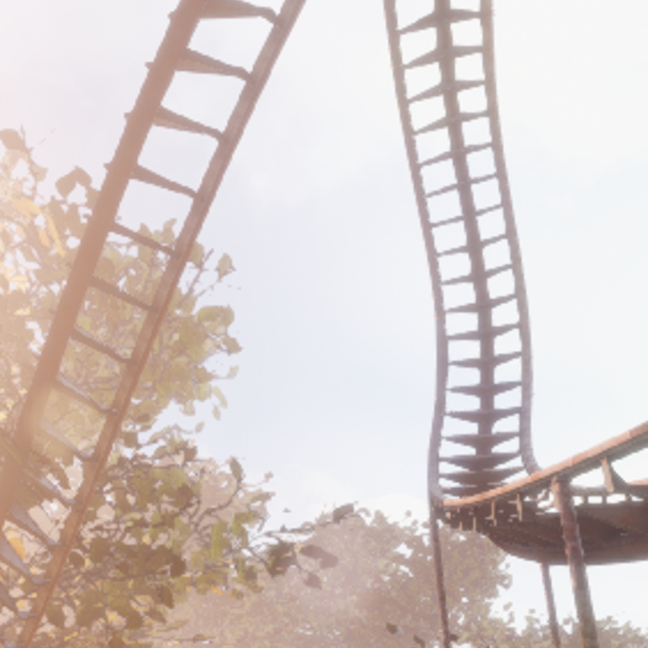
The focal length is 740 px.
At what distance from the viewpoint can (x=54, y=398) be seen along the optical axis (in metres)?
15.7

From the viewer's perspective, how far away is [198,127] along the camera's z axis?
11694 millimetres

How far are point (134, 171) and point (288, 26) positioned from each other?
119 inches

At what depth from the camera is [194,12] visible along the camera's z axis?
39.2 ft

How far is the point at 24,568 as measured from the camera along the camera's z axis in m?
12.2

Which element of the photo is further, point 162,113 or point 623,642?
point 623,642

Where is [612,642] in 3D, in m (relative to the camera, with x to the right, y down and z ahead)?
(26.85, 30.48, 71.21)

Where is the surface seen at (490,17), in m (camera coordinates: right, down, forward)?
(3.44, -6.61, 19.79)

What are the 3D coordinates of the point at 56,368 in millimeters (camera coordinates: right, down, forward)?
(-4448, 725, 11732)

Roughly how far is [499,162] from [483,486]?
8.86 m

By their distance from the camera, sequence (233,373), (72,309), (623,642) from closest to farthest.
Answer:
(72,309)
(233,373)
(623,642)

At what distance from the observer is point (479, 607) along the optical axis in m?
64.9

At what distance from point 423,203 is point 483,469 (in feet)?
26.0

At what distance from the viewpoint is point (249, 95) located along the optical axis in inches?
471

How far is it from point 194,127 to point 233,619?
203 ft

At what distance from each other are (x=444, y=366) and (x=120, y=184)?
12.0m

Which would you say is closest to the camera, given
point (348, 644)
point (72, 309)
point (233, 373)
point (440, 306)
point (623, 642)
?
point (72, 309)

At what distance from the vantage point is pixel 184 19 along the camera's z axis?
11.9 metres

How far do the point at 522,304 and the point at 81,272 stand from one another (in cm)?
1325

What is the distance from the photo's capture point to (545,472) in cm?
915

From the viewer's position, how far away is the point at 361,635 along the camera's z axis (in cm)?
6840

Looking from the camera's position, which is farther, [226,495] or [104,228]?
[226,495]
